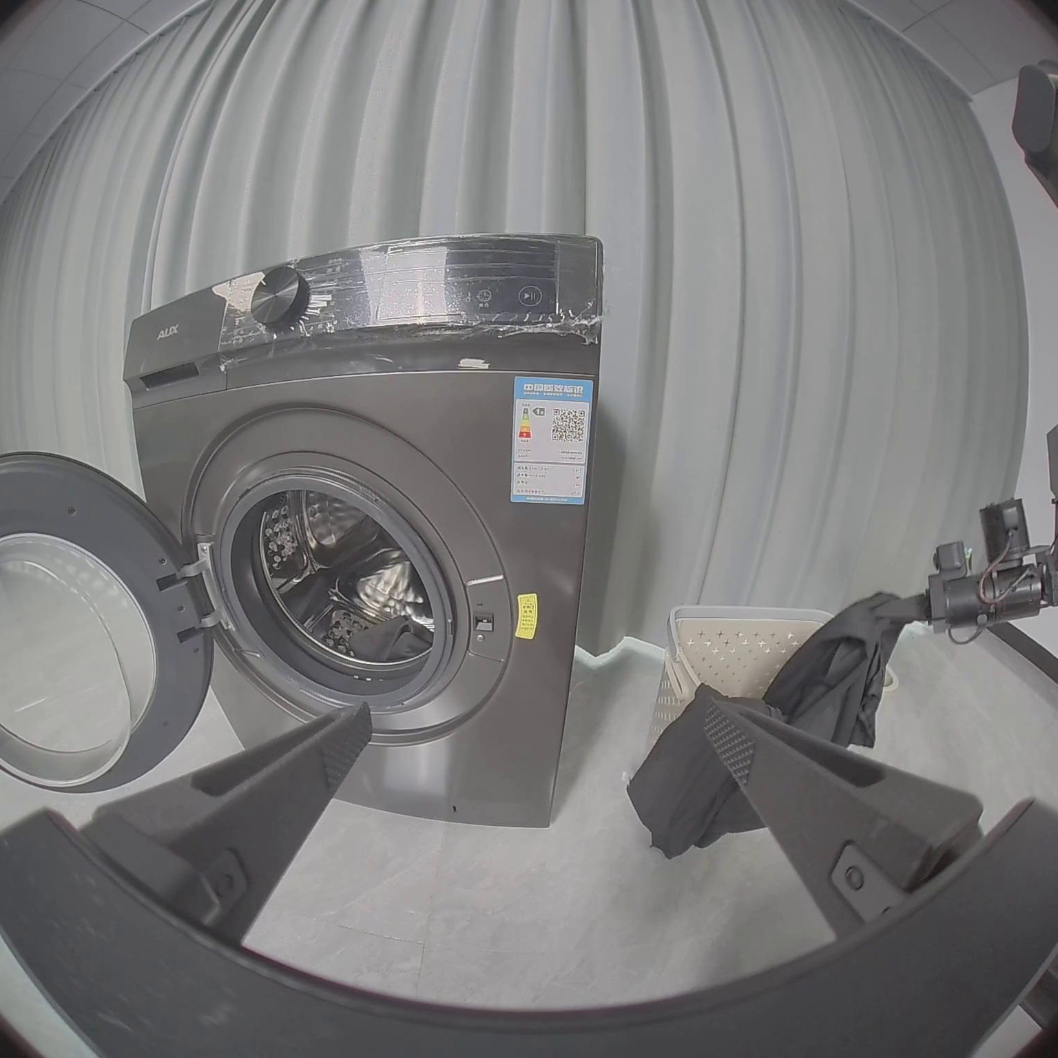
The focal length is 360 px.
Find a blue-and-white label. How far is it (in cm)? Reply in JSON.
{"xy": [552, 409], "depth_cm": 29.5}
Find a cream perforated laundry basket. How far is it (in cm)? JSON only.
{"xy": [731, 648], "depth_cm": 63.5}
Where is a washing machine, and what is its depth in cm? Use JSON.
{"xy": [363, 431], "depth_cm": 31.2}
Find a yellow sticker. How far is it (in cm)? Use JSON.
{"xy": [528, 607], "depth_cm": 35.9}
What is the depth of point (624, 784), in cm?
61.5
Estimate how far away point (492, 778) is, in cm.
46.1
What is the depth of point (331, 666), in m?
0.483
